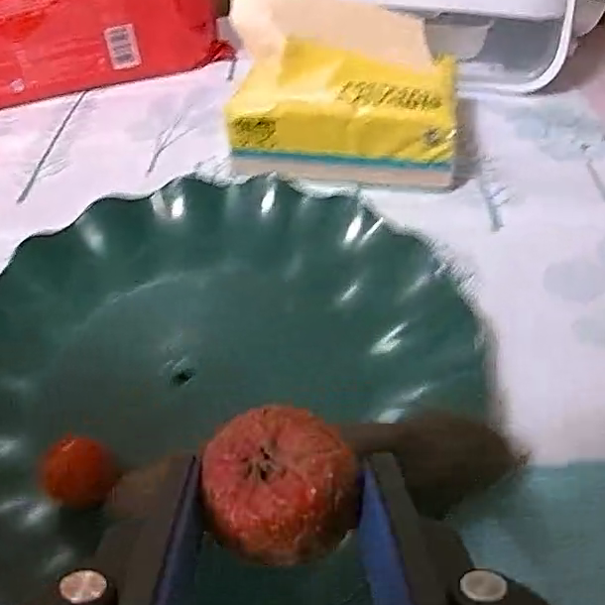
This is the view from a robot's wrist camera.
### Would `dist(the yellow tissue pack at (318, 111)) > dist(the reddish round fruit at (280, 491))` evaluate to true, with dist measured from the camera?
yes

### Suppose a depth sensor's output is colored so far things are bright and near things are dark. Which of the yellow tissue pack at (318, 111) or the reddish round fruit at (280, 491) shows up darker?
the reddish round fruit

